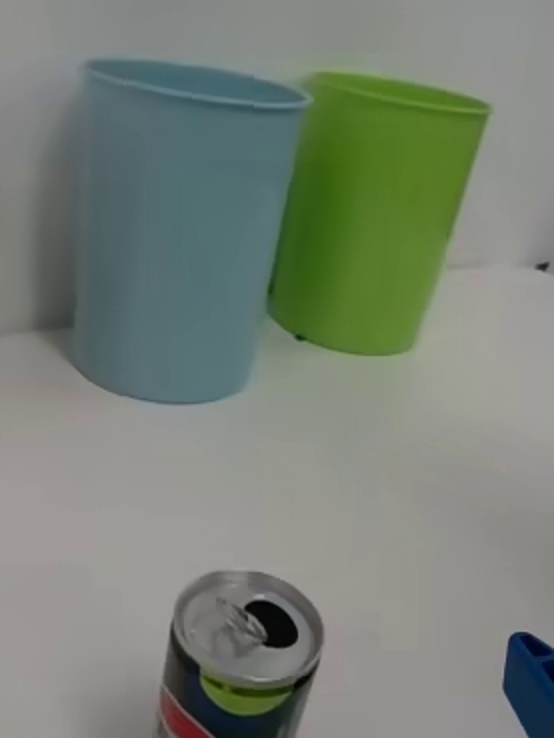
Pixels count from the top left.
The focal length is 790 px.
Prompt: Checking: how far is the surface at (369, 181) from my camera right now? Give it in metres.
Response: 0.692

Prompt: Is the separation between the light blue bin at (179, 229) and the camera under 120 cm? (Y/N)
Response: Y

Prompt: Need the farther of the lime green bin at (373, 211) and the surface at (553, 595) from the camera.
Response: lime green bin at (373, 211)

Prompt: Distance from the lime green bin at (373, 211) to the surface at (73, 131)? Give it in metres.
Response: 0.260

